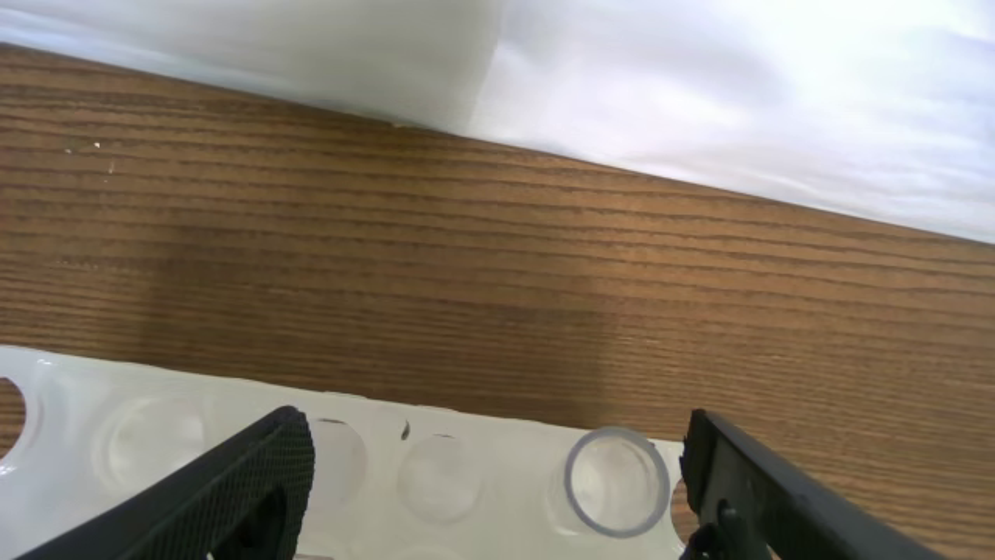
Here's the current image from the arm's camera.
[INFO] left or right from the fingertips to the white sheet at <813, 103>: right
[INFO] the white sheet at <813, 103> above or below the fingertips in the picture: above
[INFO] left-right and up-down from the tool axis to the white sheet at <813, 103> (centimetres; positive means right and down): (13.0, -4.1)
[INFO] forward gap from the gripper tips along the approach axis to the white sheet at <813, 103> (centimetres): 15.1
